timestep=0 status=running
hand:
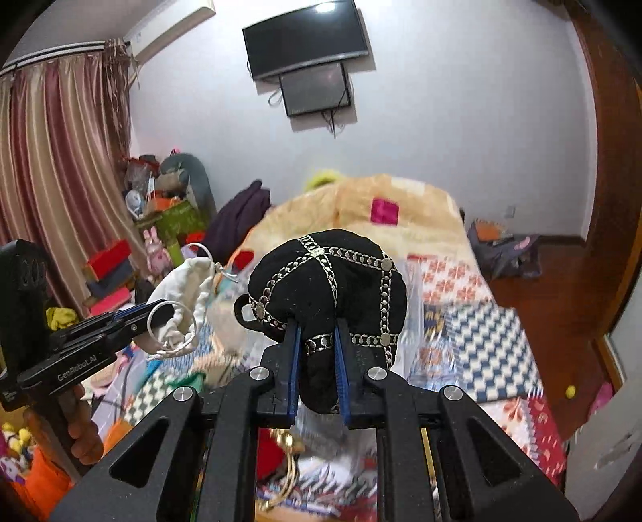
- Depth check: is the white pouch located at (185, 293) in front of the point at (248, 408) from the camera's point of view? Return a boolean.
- false
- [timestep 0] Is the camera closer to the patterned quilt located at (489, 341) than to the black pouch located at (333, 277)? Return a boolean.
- false
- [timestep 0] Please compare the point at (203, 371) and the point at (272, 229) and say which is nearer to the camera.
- Looks like the point at (203, 371).
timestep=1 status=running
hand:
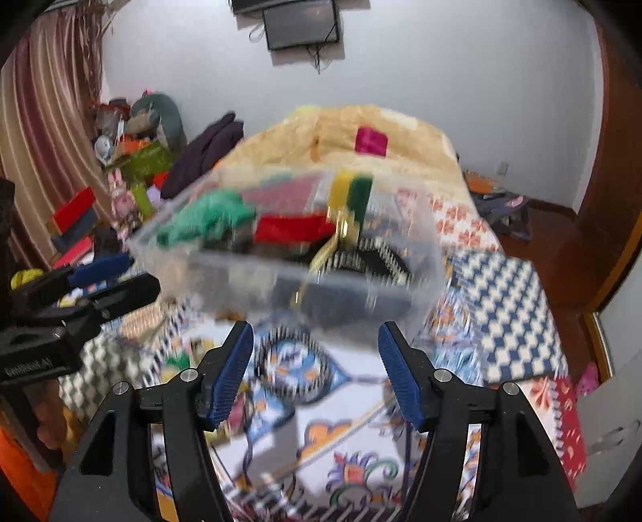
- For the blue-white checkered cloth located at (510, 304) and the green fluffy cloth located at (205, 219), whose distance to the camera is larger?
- the blue-white checkered cloth
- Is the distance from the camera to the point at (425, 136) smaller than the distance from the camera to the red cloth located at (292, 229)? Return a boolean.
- false
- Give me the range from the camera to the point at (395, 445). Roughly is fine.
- It's 127 millimeters away.
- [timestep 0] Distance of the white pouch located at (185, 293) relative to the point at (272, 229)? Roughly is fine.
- ~681 millimeters
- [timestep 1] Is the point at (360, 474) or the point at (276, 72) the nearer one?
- It's the point at (360, 474).
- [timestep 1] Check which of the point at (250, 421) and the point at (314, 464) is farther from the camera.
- The point at (250, 421) is the farther one.
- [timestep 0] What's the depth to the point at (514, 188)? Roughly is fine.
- Approximately 1191 millimeters.
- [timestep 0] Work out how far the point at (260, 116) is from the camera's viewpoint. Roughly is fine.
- 1400 millimeters or so.
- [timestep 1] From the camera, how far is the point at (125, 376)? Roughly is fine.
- Looks like 165 millimeters.
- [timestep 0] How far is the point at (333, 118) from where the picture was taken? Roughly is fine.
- Looks like 1313 millimeters.
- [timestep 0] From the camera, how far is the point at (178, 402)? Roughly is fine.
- Estimated at 61 millimeters.
